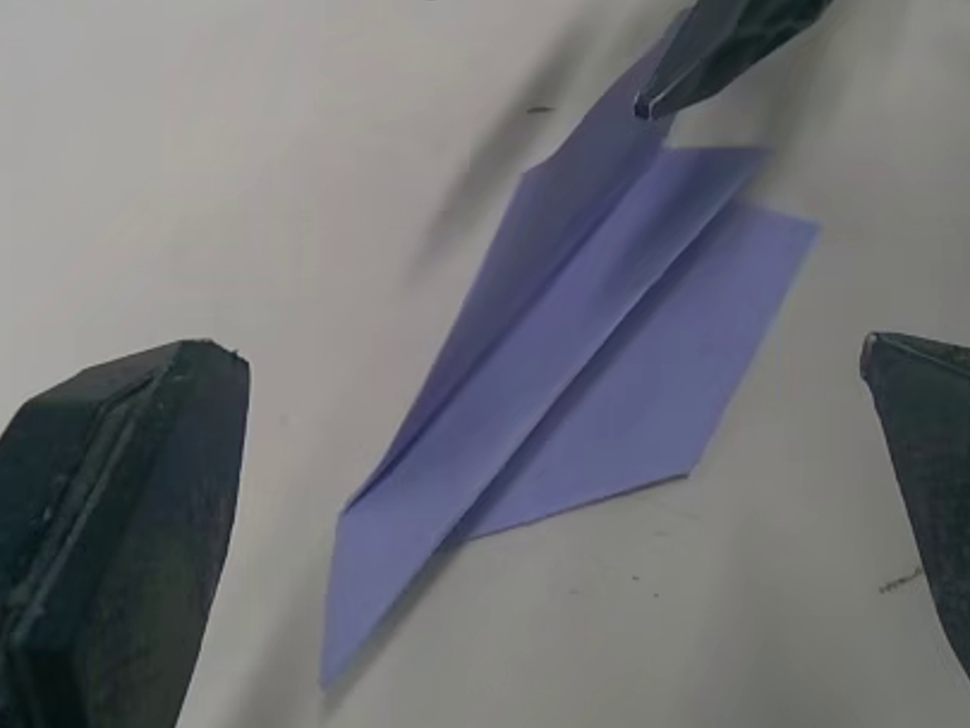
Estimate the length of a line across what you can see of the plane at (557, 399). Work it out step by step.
Actual size: about 5.8 cm
Opposite edges: (446, 339), (690, 471)
Size in the image = sqrt((690 - 446)^2 + (471 - 339)^2) = 277 px
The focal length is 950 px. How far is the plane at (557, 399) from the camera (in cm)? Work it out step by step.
Distance = focal length * actual size / size in the image = 950 * 5.8 / 277 = 19.9 cm
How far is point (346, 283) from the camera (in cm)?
22.1
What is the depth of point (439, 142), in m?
0.250
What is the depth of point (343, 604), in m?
0.170
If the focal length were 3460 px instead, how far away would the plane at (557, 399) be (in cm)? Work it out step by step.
Distance = focal length * actual size / size in the image = 3460 * 5.8 / 277 = 72.4 cm
